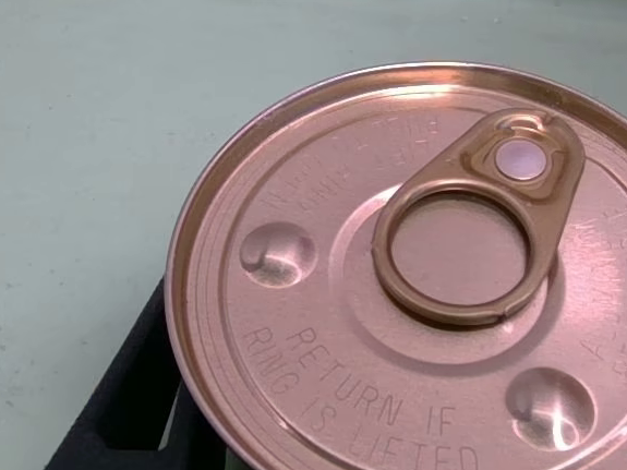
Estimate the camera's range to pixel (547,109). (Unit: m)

0.098 metres

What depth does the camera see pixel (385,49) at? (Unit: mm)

169 millimetres

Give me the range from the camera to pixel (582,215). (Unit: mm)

89 millimetres

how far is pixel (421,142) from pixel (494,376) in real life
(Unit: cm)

3.4 centimetres

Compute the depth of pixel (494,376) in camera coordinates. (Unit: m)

0.079 metres

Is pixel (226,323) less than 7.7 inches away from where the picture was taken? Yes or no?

yes

